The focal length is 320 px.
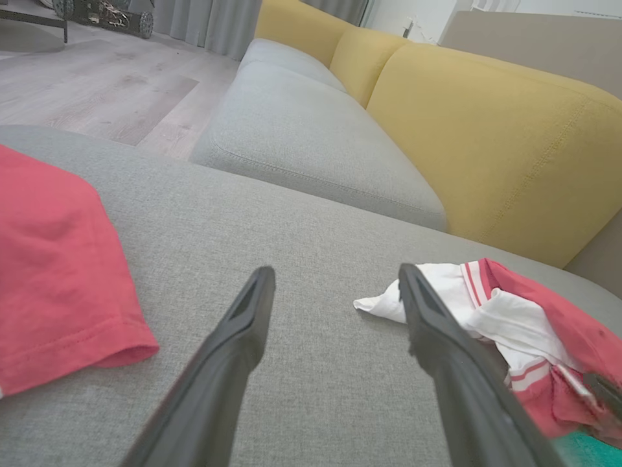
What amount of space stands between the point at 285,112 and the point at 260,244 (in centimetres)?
56.3

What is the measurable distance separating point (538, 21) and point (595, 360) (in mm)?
1286

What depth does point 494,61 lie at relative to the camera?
2.735 ft

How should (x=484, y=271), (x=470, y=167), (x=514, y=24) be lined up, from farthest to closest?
(x=514, y=24)
(x=470, y=167)
(x=484, y=271)

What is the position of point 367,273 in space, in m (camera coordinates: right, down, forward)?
(0.056, 0.039, 0.308)

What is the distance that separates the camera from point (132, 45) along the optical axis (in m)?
2.379

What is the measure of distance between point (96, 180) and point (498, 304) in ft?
1.223

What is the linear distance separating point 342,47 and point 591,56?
176.9 cm

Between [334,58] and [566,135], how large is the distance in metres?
2.213

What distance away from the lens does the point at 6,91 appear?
1193mm

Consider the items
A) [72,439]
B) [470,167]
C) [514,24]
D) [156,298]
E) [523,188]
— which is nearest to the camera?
[72,439]

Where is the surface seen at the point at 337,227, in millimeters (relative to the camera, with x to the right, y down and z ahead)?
(32, -6, 374)

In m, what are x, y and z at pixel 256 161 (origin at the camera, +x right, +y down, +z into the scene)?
(-0.096, -0.128, 0.581)

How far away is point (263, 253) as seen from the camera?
0.287m

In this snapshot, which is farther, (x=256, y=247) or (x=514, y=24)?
(x=514, y=24)

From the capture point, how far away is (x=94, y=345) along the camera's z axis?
0.164m

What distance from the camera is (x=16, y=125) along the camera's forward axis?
1.284 feet

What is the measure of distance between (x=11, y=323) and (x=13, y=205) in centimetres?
7.6

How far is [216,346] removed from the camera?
0.244 ft

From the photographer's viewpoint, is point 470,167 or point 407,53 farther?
point 407,53

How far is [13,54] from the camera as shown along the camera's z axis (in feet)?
4.884

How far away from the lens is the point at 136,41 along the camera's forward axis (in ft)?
8.164

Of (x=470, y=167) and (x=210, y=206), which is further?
(x=470, y=167)
